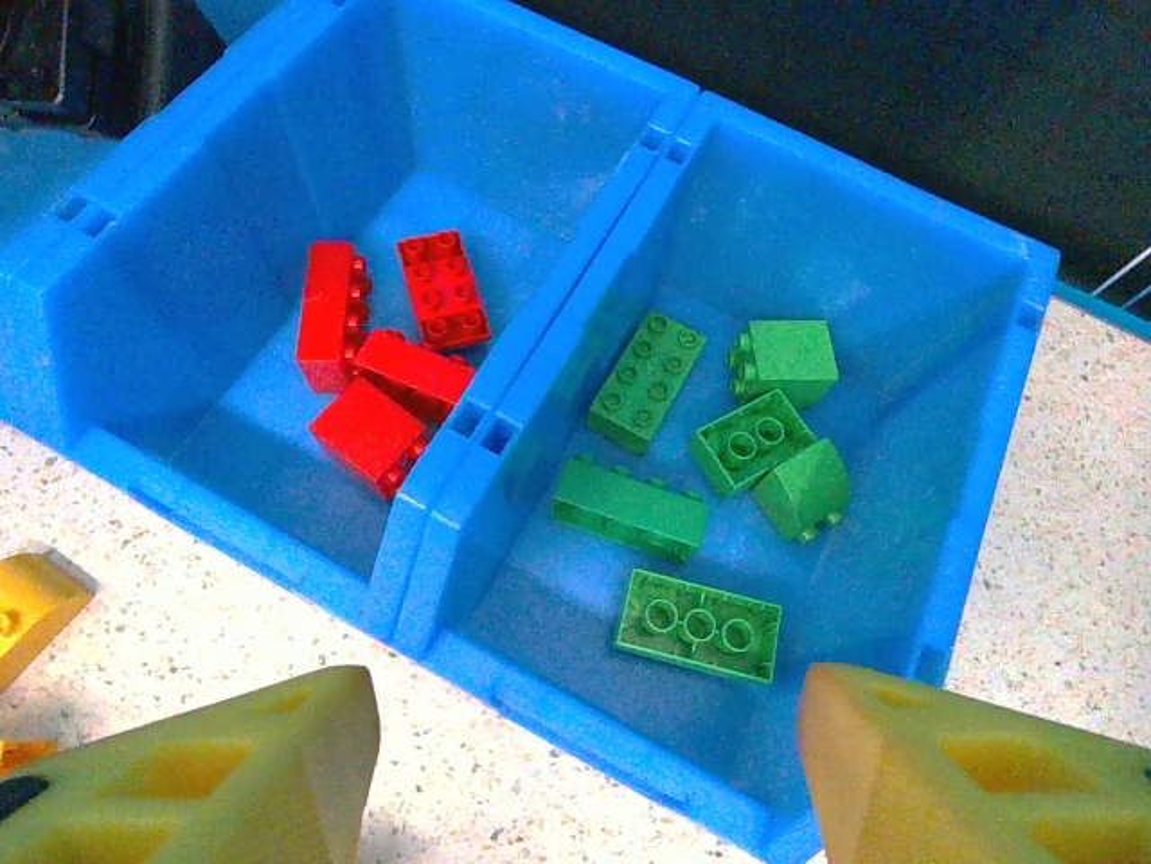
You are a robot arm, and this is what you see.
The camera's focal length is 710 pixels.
[request] How long is the dark green lego seen at (x=657, y=521) physically?
[A] 2.5 inches
[B] 7.8 inches
[C] 1.4 inches
[D] 4.4 inches
[reply] A
[request] Depth estimate for the yellow lego seen at (x=42, y=598), please.
[A] 5.4 inches
[B] 10.8 inches
[reply] B
